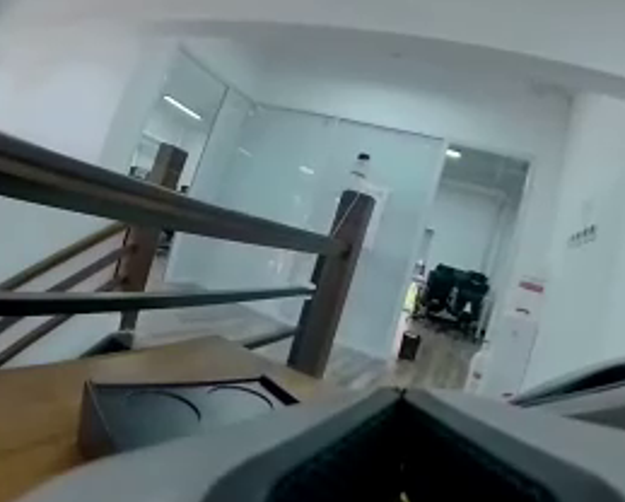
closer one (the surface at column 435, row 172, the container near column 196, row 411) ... the container near column 196, row 411
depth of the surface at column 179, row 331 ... 2.81 meters
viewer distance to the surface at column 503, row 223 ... 3.97 meters
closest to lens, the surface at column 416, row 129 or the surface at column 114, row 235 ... the surface at column 114, row 235
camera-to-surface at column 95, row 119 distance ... 2.95 meters
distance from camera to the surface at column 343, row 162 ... 3.68 meters
